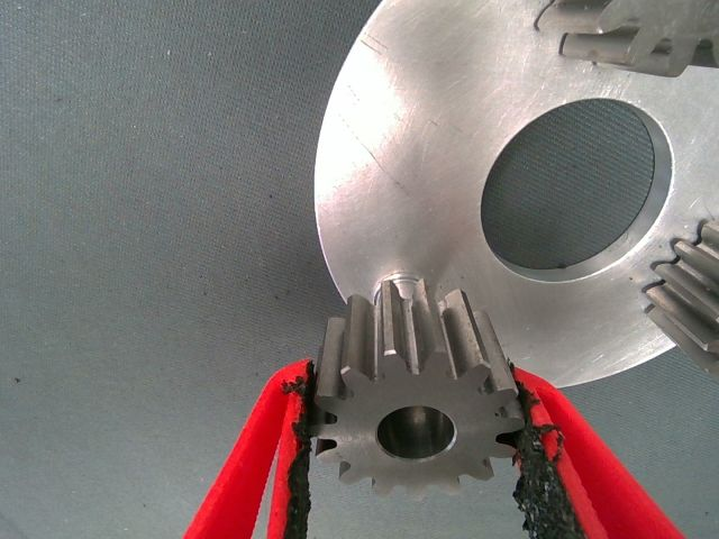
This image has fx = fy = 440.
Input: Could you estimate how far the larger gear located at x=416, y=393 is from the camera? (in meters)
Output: 0.079 meters
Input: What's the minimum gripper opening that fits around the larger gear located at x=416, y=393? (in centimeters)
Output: 3.6 centimeters
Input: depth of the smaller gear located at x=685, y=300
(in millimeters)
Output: 124 millimeters
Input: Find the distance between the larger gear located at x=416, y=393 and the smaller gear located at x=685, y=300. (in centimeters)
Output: 9.4 centimeters
